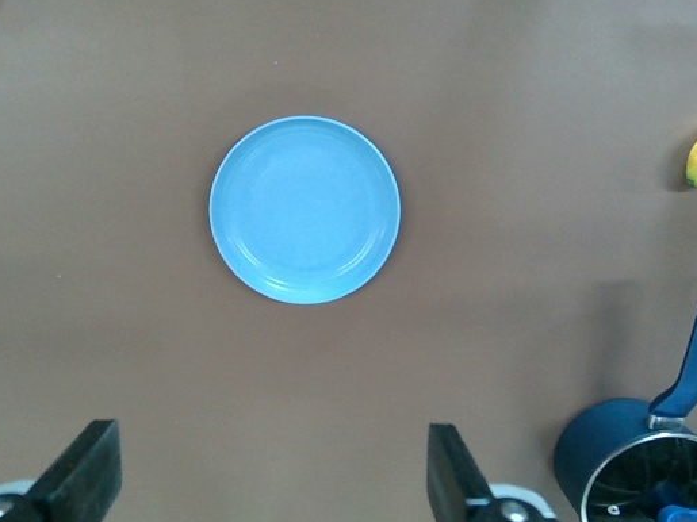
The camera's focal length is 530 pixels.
The lateral and vertical move bringing the gripper in line with the blue plate at pixel (x=305, y=199) is 0.6 cm right and 6.2 cm up.
Along where the gripper points, the separation between its tips and the blue plate at pixel (x=305, y=199) is 40.8 cm.
